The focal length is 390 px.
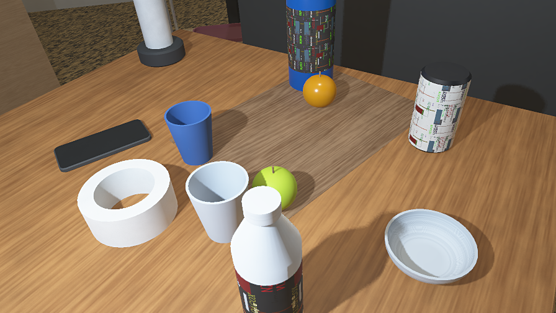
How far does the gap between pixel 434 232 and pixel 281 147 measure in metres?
0.262

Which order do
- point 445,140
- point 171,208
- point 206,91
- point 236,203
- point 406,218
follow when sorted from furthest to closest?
point 206,91
point 445,140
point 171,208
point 406,218
point 236,203

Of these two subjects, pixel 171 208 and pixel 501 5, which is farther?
pixel 501 5

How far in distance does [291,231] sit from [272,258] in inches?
1.06

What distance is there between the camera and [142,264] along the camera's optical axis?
46.0 cm

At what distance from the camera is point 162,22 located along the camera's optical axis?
834 mm

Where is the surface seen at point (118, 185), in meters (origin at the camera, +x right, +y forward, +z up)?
(-0.219, 0.532, -0.040)

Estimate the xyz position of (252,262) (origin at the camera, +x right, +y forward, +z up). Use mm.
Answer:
(-20, 305, -83)

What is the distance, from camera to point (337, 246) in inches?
18.31

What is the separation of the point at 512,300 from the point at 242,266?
0.291 m

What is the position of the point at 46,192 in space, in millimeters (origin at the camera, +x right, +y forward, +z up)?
(-338, 566, -52)

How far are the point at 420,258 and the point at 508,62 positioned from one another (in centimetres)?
66.3

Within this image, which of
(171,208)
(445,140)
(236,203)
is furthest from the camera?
(445,140)

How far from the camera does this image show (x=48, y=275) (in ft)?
1.490

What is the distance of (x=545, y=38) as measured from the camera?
0.820 meters

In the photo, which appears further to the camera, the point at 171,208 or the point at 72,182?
the point at 72,182

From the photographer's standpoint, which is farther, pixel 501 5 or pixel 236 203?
pixel 501 5

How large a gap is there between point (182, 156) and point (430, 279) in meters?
0.380

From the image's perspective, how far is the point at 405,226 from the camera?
463mm

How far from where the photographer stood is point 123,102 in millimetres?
757

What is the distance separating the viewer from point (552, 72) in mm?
847

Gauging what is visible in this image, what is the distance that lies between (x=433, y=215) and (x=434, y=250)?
0.041 metres

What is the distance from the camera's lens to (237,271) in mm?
323
